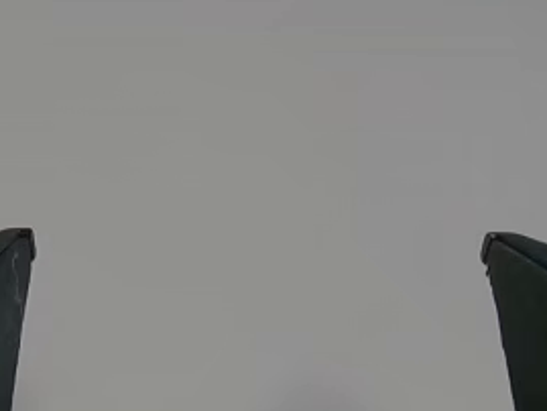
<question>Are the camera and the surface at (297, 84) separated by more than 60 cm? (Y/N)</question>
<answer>N</answer>
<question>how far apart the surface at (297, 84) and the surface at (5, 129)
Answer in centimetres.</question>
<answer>Roughly 11.1 cm.</answer>
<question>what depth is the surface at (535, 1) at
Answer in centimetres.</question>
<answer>The depth is 39.5 cm.</answer>
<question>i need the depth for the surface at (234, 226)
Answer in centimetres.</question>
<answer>I'd say 24.2 cm.</answer>
